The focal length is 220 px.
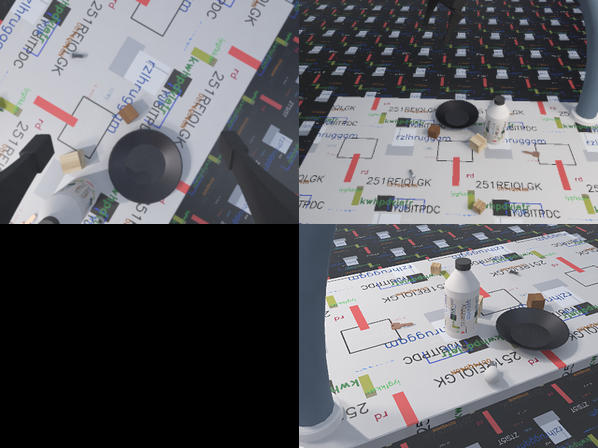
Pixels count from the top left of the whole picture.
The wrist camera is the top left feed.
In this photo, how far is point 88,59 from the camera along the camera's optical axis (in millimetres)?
477

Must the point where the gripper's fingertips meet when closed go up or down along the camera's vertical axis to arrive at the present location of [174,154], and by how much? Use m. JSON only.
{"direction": "down", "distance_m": 0.066}

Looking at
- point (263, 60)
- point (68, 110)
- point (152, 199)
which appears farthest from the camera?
point (263, 60)

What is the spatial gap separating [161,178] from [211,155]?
70.6 centimetres

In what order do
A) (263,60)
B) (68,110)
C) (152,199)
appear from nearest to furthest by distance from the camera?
1. (152,199)
2. (68,110)
3. (263,60)

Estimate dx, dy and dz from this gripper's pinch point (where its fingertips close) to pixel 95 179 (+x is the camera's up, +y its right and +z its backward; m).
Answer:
(-0.120, -0.105, -0.325)

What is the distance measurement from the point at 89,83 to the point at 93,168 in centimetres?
18.0

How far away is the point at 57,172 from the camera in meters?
0.467

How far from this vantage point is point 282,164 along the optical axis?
110.0cm

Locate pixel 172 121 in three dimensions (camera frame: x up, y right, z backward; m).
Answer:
(-0.020, 0.050, -0.470)

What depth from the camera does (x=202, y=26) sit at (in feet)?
1.571

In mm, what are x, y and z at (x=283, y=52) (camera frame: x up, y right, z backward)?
(300, 674, -1125)

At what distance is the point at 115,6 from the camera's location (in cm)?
48.2

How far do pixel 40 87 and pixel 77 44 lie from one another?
0.121 metres

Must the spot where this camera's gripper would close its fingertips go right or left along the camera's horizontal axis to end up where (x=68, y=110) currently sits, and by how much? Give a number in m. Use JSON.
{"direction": "left", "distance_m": 0.163}

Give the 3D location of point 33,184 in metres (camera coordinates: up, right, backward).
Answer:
(-0.152, -0.242, -0.466)

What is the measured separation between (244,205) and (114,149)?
0.920 metres

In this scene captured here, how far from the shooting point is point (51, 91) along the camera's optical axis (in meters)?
0.474

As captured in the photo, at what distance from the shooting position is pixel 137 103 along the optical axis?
0.472m

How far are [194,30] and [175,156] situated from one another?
0.271 m

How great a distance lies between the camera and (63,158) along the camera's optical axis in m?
0.431

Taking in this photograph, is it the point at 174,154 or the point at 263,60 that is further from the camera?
the point at 263,60

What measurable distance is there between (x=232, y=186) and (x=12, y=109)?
1.008 meters

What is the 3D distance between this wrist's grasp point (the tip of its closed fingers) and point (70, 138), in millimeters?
366

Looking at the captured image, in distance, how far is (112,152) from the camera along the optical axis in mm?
446

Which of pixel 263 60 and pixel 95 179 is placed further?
pixel 263 60
